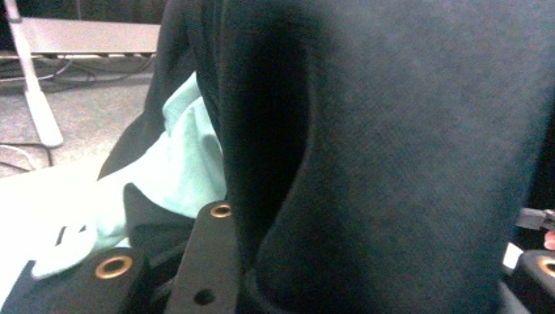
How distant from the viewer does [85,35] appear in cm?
141.5

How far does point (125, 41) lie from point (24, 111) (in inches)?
23.34

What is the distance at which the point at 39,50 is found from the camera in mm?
1337

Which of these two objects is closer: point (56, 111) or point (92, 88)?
point (56, 111)

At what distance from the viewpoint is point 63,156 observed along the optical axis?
1174mm

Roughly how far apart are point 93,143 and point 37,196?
3.583 ft

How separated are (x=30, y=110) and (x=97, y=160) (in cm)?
127.7

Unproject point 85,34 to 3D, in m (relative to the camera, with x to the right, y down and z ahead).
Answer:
(-0.962, -0.616, 1.412)

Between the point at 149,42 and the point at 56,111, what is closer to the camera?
the point at 56,111

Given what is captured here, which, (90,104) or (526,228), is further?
(90,104)

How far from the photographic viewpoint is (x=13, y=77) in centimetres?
146.1

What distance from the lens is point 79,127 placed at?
133.1cm

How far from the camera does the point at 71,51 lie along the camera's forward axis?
1.419 m

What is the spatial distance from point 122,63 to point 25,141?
0.944 m

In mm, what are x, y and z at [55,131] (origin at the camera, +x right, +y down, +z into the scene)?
(-979, -115, 1243)

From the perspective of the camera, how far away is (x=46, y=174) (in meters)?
0.368

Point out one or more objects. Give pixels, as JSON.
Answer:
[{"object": "dark cloth", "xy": [394, 162]}]

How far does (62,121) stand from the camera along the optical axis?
1335mm
